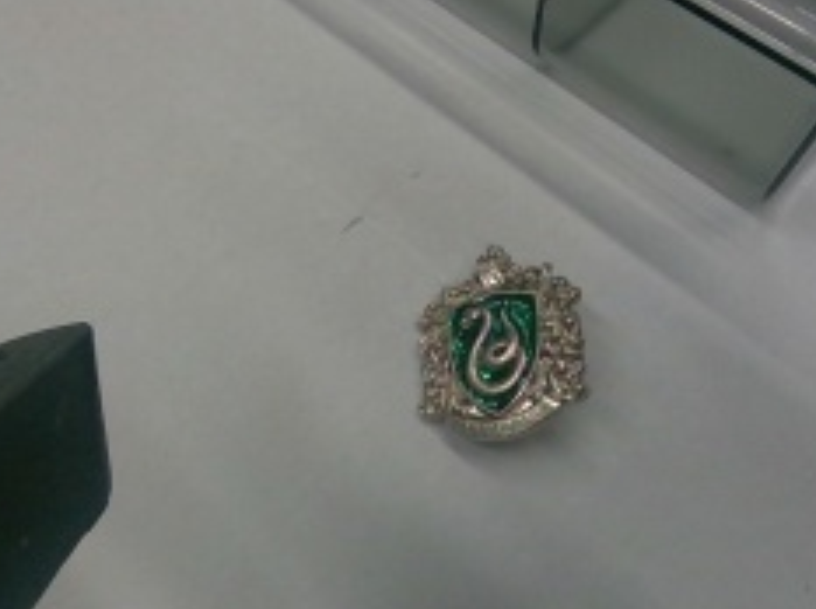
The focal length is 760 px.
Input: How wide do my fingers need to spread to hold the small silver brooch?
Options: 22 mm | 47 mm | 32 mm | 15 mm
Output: 32 mm
